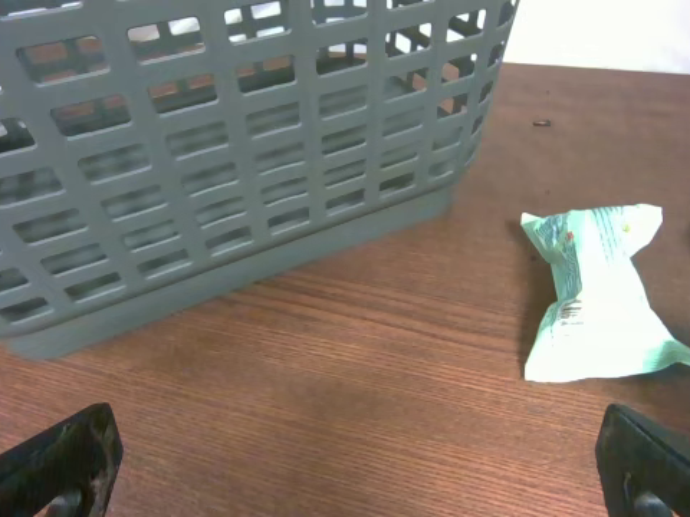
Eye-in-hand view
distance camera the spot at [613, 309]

~22.8 cm

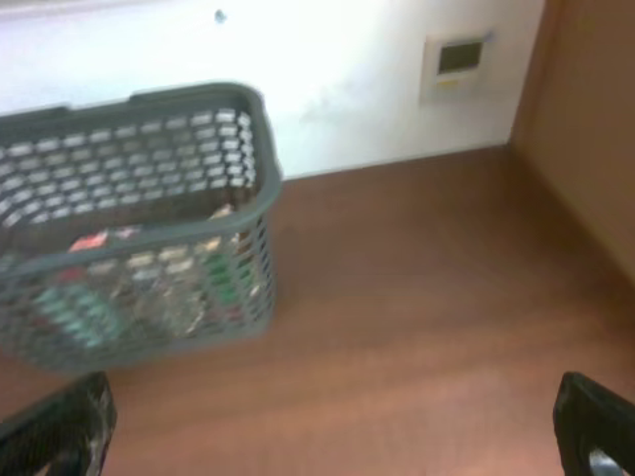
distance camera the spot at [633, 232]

~66.0 cm

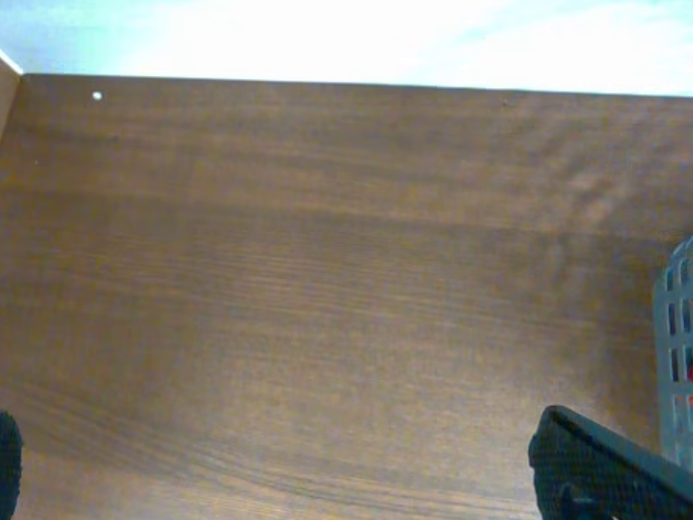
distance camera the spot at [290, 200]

~51.4 cm

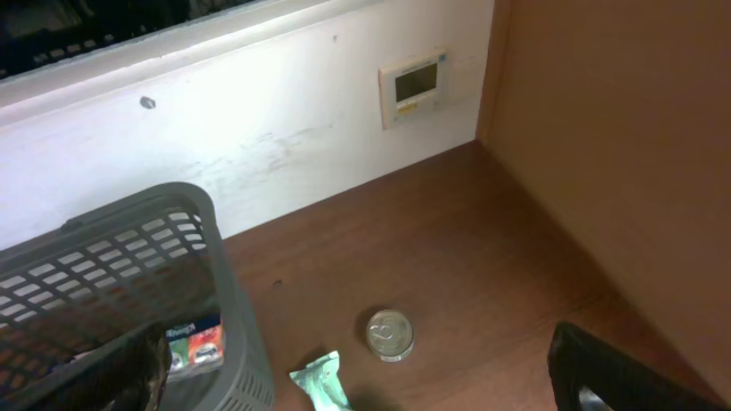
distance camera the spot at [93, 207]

~58.4 cm

